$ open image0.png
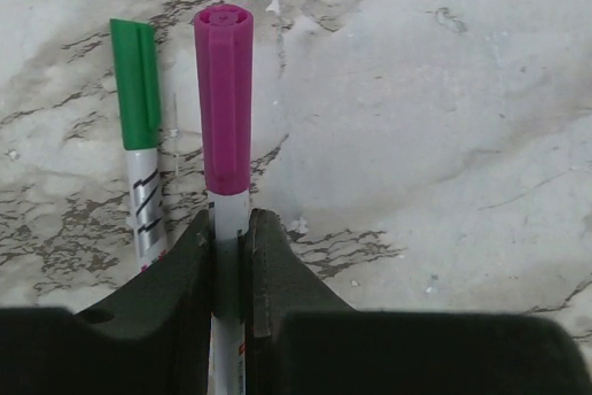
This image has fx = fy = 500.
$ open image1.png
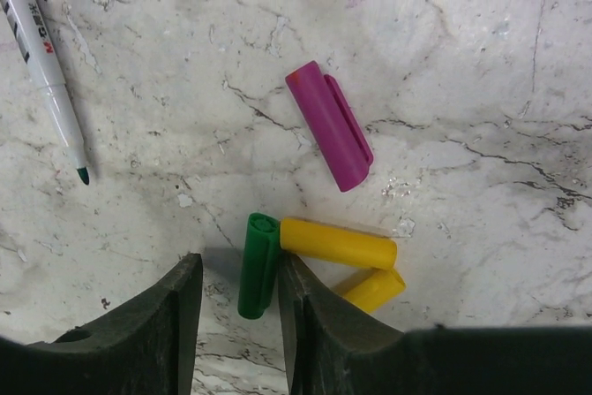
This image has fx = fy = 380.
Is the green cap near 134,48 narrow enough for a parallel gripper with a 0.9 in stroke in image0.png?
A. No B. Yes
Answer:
B
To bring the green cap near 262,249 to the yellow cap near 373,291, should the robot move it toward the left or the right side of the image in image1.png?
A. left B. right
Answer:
B
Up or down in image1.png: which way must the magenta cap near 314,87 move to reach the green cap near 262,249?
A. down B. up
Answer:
A
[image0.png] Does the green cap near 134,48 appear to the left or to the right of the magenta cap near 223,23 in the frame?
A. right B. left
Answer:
B
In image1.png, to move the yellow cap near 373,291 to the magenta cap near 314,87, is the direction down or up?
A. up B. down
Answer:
A
